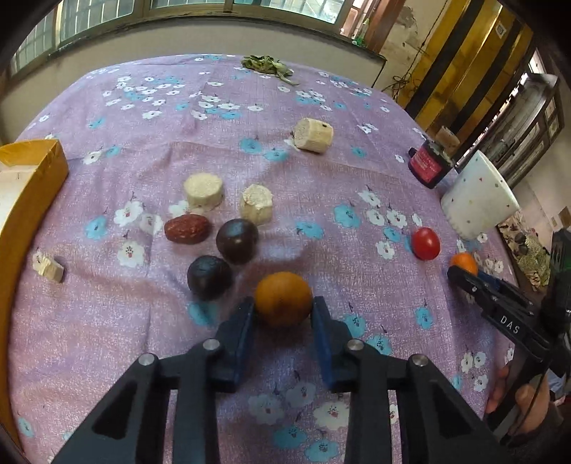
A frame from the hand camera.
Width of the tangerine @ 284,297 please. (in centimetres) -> 3.0
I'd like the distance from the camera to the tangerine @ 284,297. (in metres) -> 0.108
